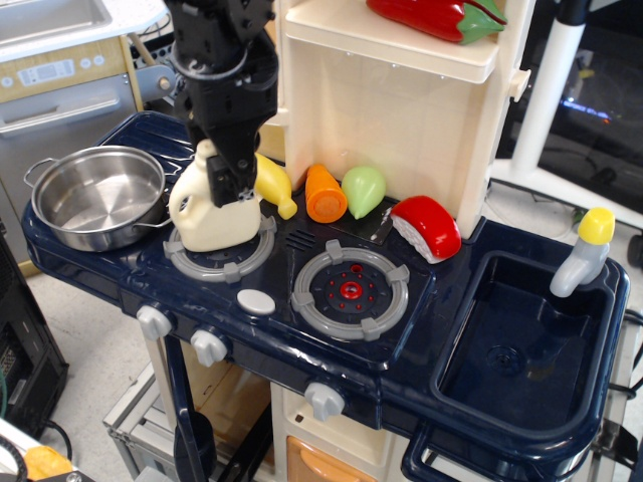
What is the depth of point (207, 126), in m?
0.355
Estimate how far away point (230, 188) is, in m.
0.396
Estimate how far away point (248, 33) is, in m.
0.312
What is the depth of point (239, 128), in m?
0.360
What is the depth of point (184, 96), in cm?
38.8
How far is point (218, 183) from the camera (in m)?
0.370
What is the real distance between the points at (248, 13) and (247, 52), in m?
0.031
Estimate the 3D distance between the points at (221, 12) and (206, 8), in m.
0.008
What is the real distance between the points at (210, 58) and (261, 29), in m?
0.033
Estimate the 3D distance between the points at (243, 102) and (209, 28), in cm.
6.1
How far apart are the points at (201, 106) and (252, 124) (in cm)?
3.3
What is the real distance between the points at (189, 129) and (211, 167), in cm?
5.4
